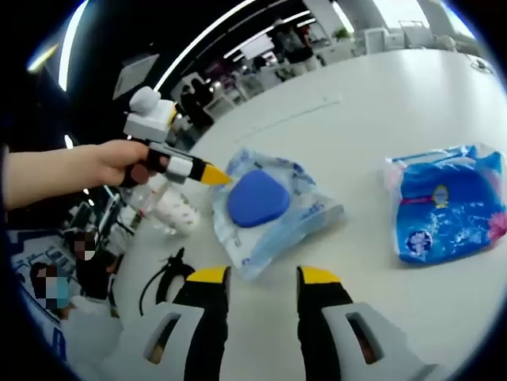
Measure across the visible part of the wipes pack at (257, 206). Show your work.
Actual size ≈ 12.9 cm
Endpoints: (217, 235), (306, 173)
Apparent size = √((306 - 217)² + (235 - 173)²) = 108 px
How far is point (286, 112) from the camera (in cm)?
39.4
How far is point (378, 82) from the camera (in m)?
0.255
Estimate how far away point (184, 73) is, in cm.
354.8
